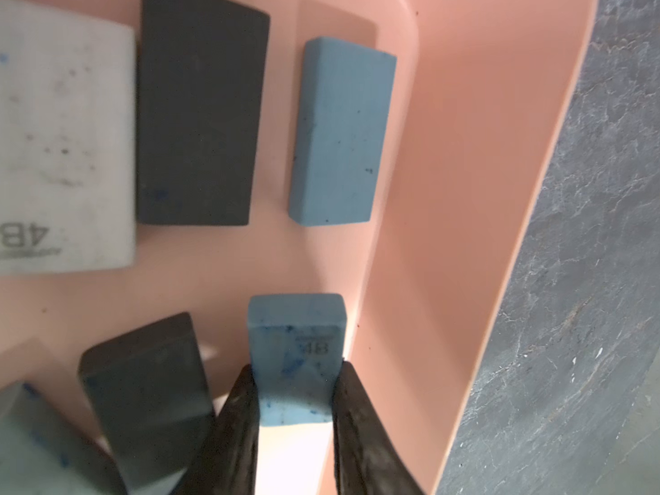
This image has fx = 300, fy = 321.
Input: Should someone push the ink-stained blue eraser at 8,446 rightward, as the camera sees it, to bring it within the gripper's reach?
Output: yes
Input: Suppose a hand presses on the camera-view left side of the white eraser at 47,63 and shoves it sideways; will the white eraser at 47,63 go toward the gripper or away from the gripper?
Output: toward the gripper
